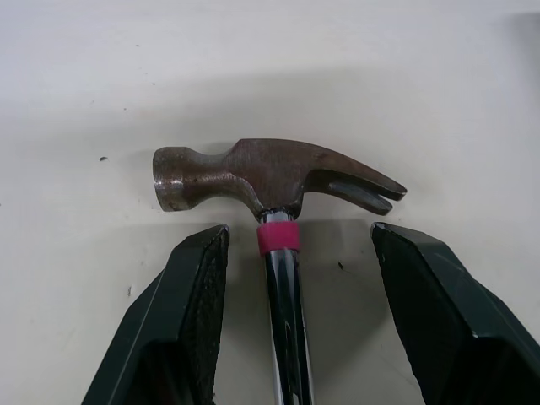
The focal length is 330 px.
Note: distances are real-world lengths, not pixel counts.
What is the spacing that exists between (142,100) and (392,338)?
125mm

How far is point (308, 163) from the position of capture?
10.0 cm

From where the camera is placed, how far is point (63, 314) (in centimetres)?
9.6

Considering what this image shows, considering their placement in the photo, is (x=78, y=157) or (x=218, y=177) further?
(x=78, y=157)

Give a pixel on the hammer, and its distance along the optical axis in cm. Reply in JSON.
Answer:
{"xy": [270, 181], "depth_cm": 9.8}

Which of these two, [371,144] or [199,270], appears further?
[371,144]

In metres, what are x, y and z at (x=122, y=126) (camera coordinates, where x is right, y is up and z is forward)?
(-0.059, 0.030, 0.128)

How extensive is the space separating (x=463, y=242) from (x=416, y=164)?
3.2 centimetres

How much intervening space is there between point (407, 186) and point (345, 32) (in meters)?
0.087

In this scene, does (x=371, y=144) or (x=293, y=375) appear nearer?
(x=293, y=375)

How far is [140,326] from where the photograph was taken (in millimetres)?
62

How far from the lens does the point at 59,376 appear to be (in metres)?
0.089

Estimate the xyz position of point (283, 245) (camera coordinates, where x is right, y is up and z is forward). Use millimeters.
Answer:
(3, -12, 93)

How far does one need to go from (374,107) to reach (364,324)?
3.36 inches

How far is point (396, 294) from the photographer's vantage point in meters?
0.091

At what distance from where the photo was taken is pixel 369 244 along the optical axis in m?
0.107

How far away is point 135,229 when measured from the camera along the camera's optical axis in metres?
0.109

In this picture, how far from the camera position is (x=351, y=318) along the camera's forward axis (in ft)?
0.317
